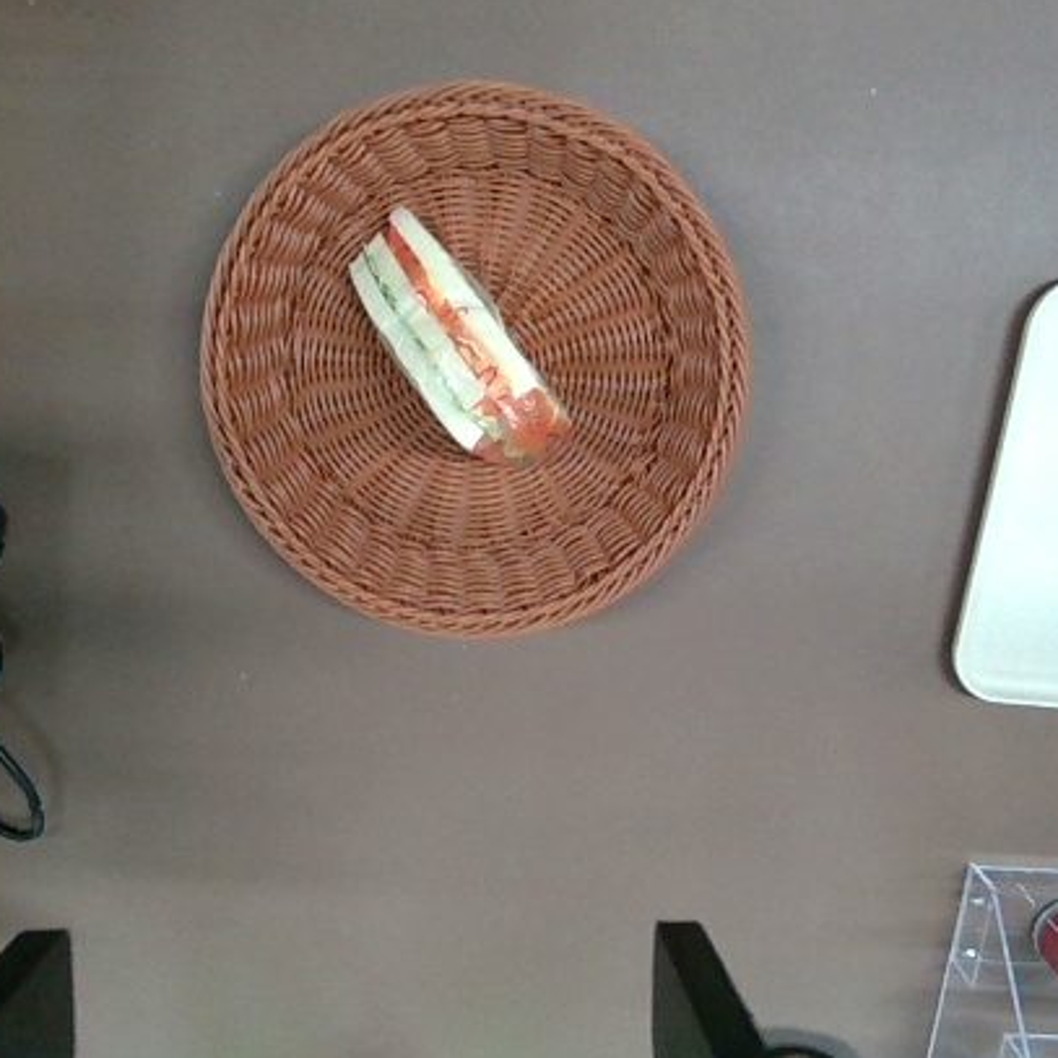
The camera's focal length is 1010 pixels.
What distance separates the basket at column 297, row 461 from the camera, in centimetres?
approx. 58.1 cm
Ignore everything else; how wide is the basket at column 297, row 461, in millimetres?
approx. 295 mm
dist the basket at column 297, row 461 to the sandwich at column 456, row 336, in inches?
approx. 5.1 in
